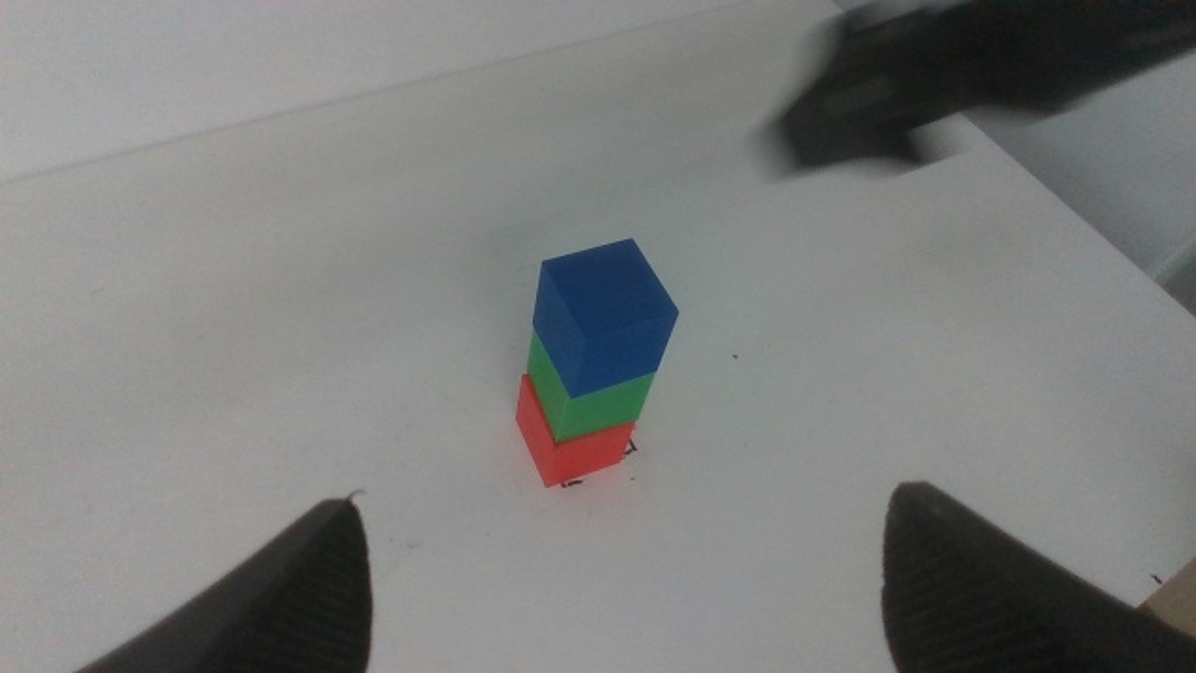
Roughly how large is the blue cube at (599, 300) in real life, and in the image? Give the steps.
Physical size: about 6.7 cm
Edge pixels: (583, 250), (626, 380)
Size in pixels = sqrt((626 - 583)^2 + (380 - 250)^2) = 137 px
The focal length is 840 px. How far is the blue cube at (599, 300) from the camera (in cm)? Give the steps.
Depth = focal length * physical size / size in pixels = 840 * 6.7 / 137 = 41.1 cm
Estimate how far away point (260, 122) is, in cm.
62.9
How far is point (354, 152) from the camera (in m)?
0.625
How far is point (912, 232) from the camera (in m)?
0.648
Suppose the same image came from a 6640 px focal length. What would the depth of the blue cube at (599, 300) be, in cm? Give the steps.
Depth = focal length * physical size / size in pixels = 6640 * 6.7 / 137 = 324.7 cm
